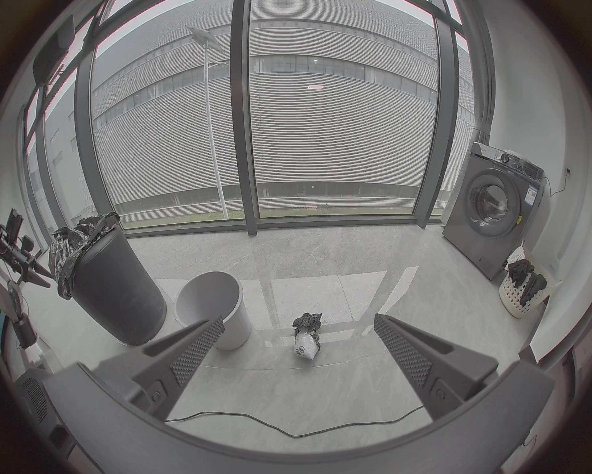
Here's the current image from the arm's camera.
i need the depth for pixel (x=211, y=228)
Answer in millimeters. It's 1158 millimeters away.
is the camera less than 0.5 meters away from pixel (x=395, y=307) No.
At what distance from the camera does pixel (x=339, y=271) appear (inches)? 33.6 inches from the camera.
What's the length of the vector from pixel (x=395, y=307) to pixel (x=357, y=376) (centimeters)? Somewhere around 37.0 centimeters.
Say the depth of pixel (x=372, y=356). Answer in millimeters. Its depth is about 479 millimeters.
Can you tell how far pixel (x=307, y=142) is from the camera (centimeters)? Close to 94.8 centimeters.
